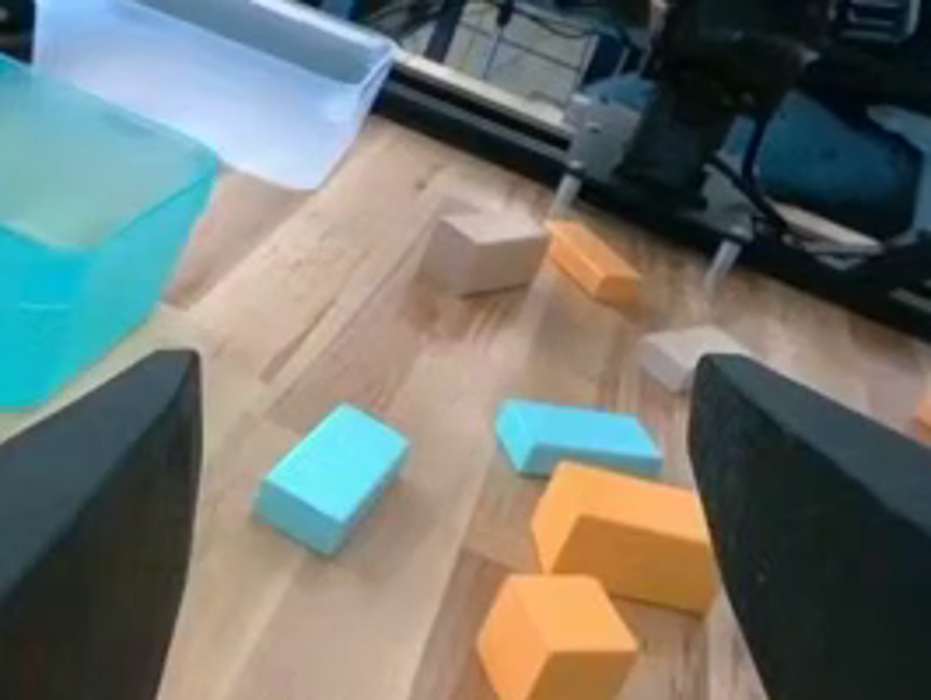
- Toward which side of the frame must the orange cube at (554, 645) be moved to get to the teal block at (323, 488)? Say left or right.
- Left.
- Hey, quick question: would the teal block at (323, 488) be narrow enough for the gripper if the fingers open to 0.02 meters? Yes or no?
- No.
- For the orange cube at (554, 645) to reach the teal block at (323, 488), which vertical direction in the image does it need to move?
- Up.
